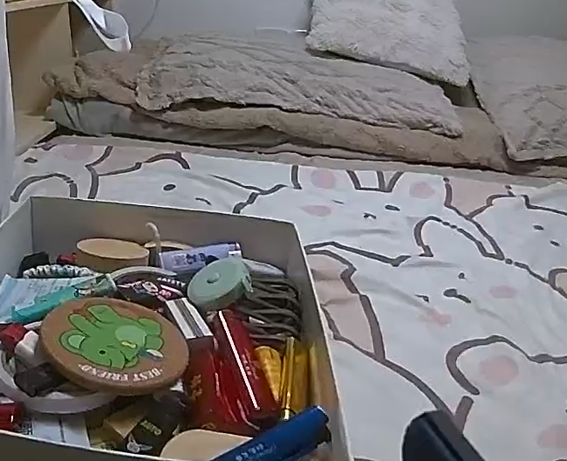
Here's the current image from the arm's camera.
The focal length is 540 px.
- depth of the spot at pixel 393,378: 18.9 in
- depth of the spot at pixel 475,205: 34.2 in
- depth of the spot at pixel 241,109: 40.3 in
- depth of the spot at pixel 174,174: 34.1 in
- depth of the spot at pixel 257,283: 16.8 in
